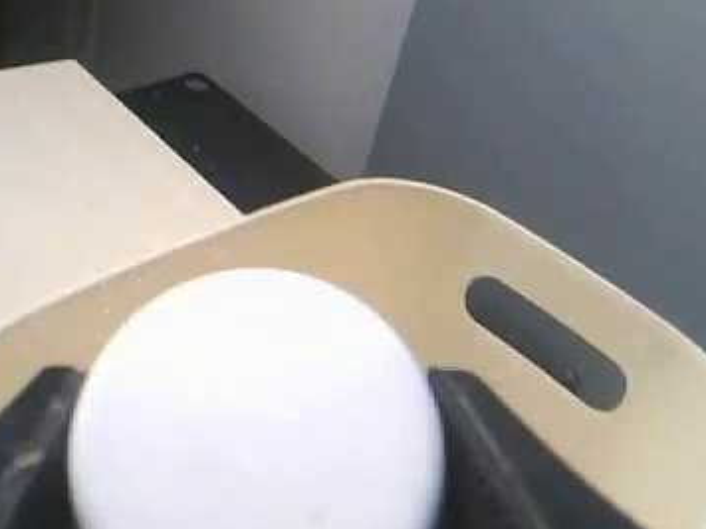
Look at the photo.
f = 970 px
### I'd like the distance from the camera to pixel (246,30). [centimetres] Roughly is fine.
Approximately 112 cm.

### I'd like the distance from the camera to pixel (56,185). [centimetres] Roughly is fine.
Approximately 58 cm.

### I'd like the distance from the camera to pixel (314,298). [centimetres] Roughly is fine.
Approximately 11 cm.

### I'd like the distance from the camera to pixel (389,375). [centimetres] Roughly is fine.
Approximately 11 cm.

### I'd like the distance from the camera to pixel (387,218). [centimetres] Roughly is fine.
Approximately 40 cm.

